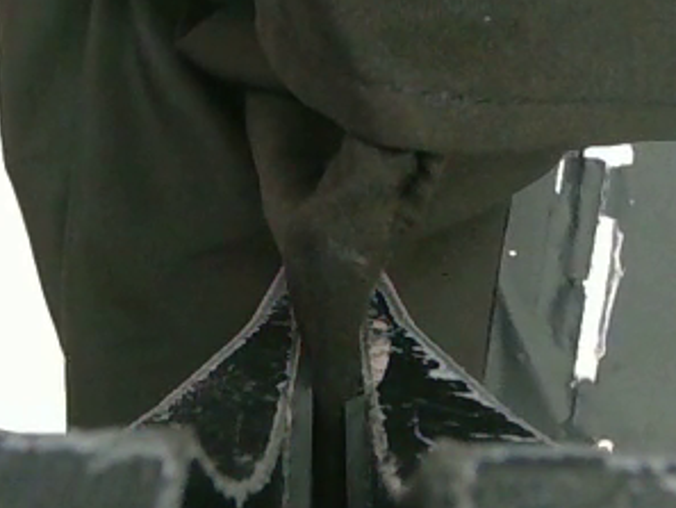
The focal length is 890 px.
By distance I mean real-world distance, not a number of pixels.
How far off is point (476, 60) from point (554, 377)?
332mm

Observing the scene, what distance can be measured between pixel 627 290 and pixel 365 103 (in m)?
0.333

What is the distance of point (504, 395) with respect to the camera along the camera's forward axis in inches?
15.98

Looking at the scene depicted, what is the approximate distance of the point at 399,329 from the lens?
0.347ft

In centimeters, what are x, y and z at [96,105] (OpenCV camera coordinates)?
(-9.5, -5.8, 34.5)

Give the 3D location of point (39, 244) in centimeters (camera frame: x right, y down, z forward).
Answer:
(-12.9, -0.4, 38.7)

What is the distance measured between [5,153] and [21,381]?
10.5 cm

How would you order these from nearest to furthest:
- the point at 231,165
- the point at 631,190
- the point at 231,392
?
the point at 231,392 → the point at 231,165 → the point at 631,190

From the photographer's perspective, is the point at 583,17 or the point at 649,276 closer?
the point at 583,17

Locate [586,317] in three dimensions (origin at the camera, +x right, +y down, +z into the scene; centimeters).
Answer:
(11.0, 2.8, 40.0)

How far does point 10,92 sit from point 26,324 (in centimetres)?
10.8

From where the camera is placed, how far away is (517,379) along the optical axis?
405 millimetres

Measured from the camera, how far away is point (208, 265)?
333 mm

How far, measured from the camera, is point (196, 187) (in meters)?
0.332

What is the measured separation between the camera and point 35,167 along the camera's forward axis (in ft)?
1.250

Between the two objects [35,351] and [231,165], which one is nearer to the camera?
[231,165]

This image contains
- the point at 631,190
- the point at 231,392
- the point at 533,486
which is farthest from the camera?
the point at 631,190

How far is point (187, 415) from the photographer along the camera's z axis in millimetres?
82

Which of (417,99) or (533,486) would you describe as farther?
(417,99)

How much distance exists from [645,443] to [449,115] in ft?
1.133

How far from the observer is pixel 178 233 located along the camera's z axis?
33.3cm

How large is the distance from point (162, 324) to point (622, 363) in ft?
0.658

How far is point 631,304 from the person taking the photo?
397 mm
